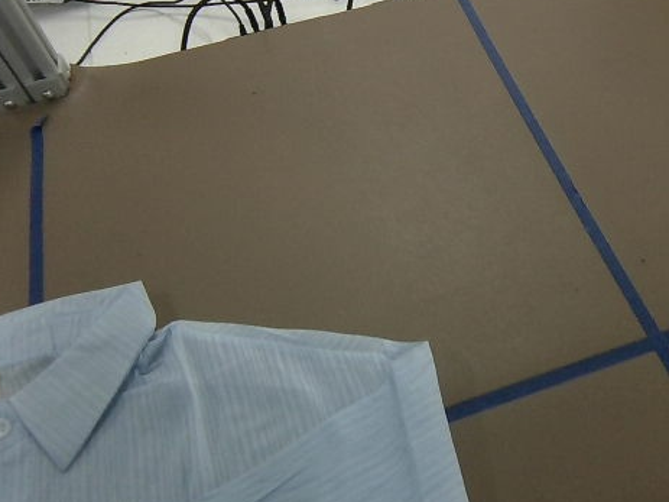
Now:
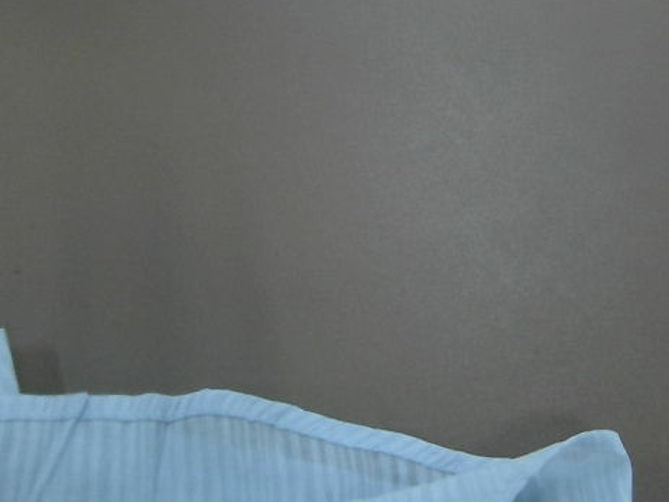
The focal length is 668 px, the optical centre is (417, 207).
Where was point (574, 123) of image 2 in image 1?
[444, 155]
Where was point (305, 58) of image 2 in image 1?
[290, 128]
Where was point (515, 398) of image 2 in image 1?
[412, 293]
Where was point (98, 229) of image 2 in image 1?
[183, 229]
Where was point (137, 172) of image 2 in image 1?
[200, 198]
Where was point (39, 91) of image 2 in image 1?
[135, 157]
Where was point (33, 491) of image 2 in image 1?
[168, 356]
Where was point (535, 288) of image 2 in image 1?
[422, 240]
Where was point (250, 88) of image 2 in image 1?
[260, 148]
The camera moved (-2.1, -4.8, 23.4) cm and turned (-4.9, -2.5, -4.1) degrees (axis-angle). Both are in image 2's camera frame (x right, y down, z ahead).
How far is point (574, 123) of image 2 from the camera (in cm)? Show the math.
Match in image 1: (444, 155)
Lens distortion: small
Without the rotation = (444, 155) rotated by (4.9, 2.5, 4.1) degrees = (479, 100)
Parallax in x = 479 - 574 = -95 px
Pixels from centre = 479 - 417 = 62 px
Depth = (focal length * move right - pixels from centre * move ahead) / parallax = (668 * (-2.1) - 62 * 23.4) / (-95) = (-1402.8 - 1450.8) / (-95) = -2853.6 / (-95) = 30.0 cm
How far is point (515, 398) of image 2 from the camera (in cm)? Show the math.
Match in image 1: (412, 293)
Lens distortion: small
Without the rotation = (412, 293) rotated by (4.9, 2.5, 4.1) degrees = (437, 236)
Parallax in y = 236 - 398 = -162 px
Pixels from centre = 236 - 207 = 29 px
Depth = (focal length * move down - pixels from centre * move ahead) / parallax = (668 * (-4.8) - 29 * 23.4) / (-162) = (-3206.4 - 678.6) / (-162) = -3885 / (-162) = 24.0 cm
